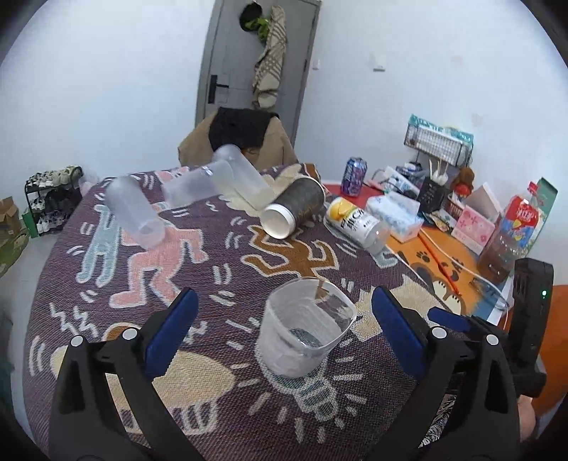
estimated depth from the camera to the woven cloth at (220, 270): 31 centimeters
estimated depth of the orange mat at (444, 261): 44 centimeters
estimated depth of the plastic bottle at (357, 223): 40 centimeters
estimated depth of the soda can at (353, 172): 61 centimeters
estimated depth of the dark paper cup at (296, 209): 39 centimeters
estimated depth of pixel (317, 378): 20 centimeters
